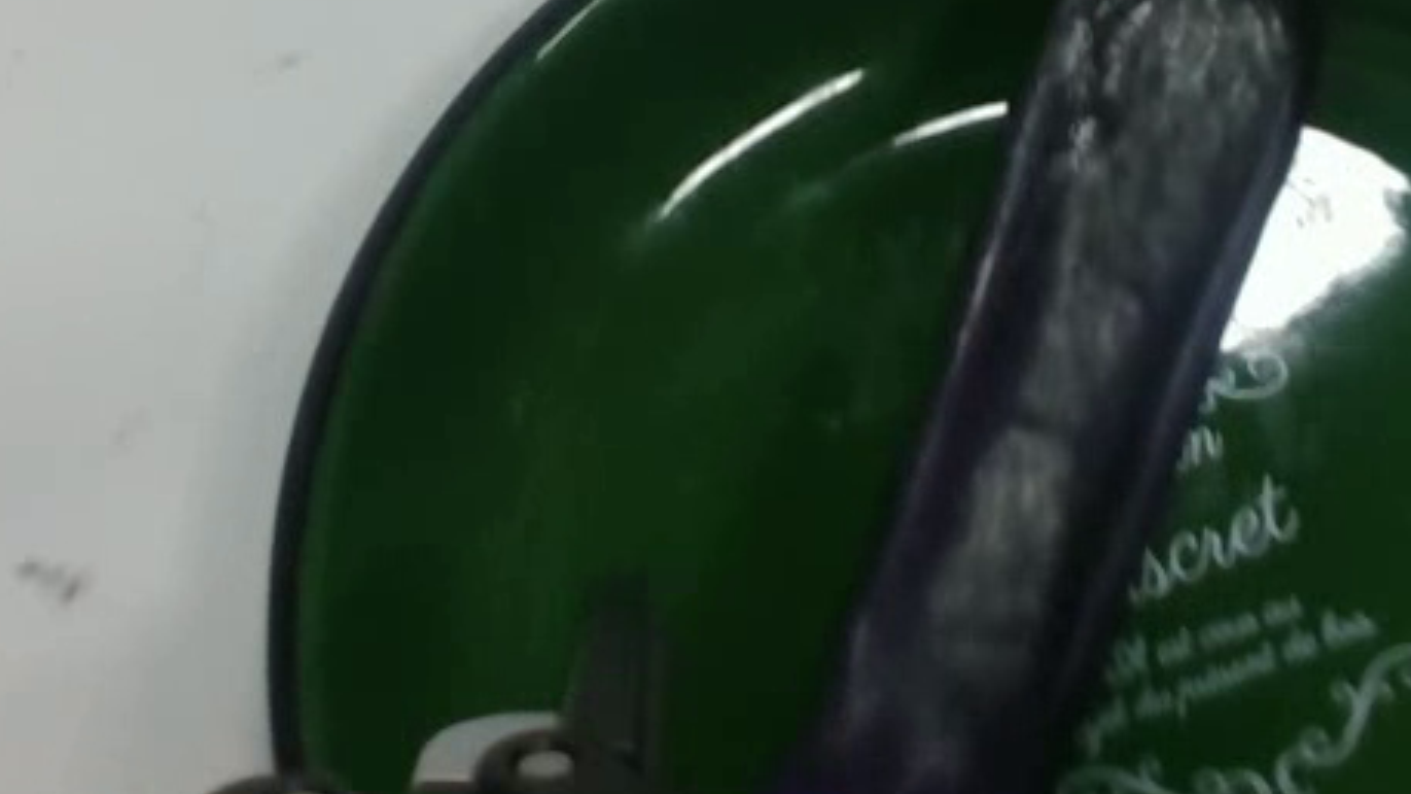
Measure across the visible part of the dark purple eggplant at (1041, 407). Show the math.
Actual size ~ 3.0 cm
Opposite edges: (945, 371), (1170, 457)
Size in the image = sqrt((1170 - 945)**2 + (457 - 371)**2) = 241 px
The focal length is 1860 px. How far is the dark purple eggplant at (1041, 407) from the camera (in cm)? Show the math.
Distance from the camera = focal length * actual size / size in the image = 1860 * 3.0 / 241 = 23.2 cm
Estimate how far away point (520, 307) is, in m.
0.266
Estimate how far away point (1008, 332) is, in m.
0.238
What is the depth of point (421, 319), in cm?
25.4
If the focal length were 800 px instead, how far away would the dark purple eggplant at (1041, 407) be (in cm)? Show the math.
Distance from the camera = focal length * actual size / size in the image = 800 * 3.0 / 241 = 10.0 cm
